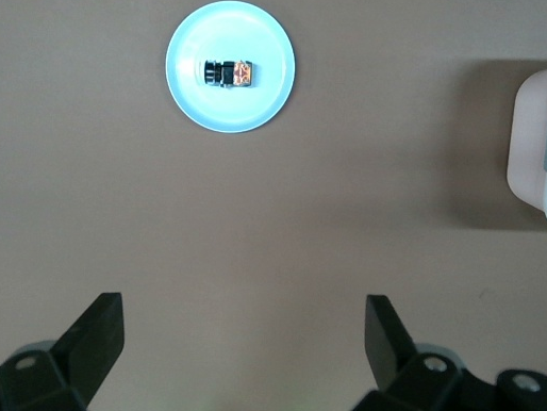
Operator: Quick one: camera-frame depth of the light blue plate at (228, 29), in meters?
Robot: about 0.594 m
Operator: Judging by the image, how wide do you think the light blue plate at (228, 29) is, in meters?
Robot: about 0.184 m
